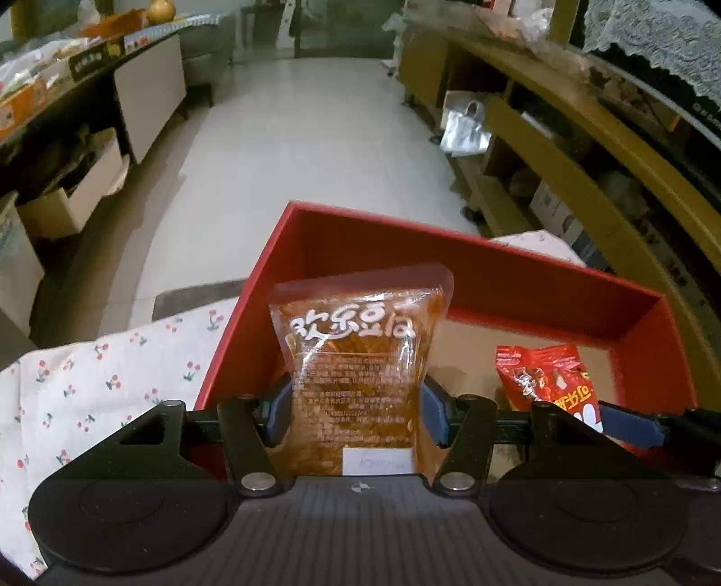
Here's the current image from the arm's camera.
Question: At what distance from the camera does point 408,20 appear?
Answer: around 36.1 inches

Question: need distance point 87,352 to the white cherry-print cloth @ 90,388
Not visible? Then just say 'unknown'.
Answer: around 1.2 inches

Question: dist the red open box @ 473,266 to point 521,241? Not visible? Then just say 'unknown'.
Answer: around 5.5 inches

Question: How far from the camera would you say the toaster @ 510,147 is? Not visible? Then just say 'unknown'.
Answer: unknown

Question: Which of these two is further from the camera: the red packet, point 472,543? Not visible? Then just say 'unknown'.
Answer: the red packet

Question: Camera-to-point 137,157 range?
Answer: around 25.8 inches

